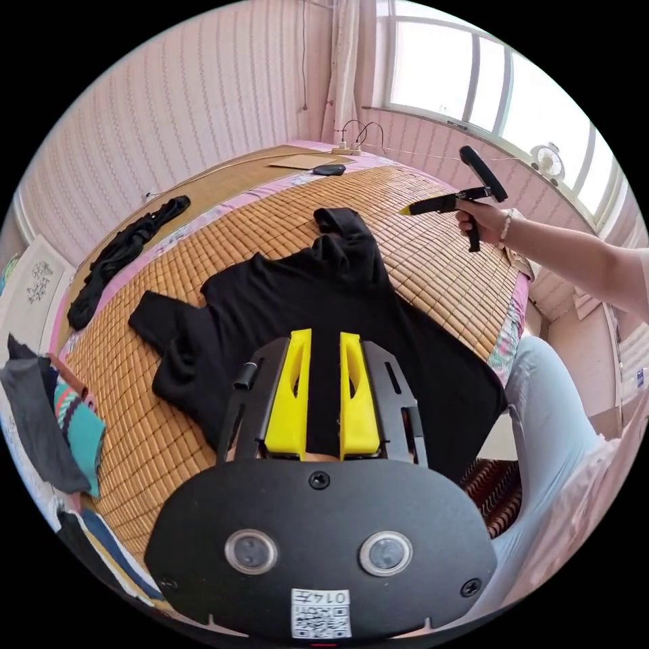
depth reading for the point at (x=388, y=440) ... 0.062 m
3D distance between the point at (x=450, y=430) and the point at (x=441, y=361) ... 0.123 m
depth to the point at (x=403, y=364) ... 0.303 m
sensor-to-point at (x=452, y=309) distance ... 0.360 m
the point at (x=441, y=361) behind the point at (x=450, y=430) (depth) ... 0.051 m
true distance the point at (x=403, y=364) to the point at (x=452, y=309) ... 0.185 m
dist the point at (x=388, y=440) to the point at (x=492, y=401) ... 0.375 m
range to the point at (x=267, y=337) ... 0.327 m
